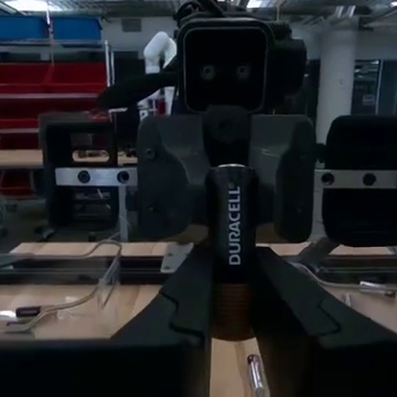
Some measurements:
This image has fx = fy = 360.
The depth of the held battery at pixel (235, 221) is 9.8 centimetres.
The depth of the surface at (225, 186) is 10.0 centimetres.
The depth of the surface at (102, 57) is 353.0 centimetres.
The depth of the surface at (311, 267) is 55.4 centimetres.
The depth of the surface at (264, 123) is 15.8 centimetres.
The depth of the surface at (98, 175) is 17.4 centimetres.
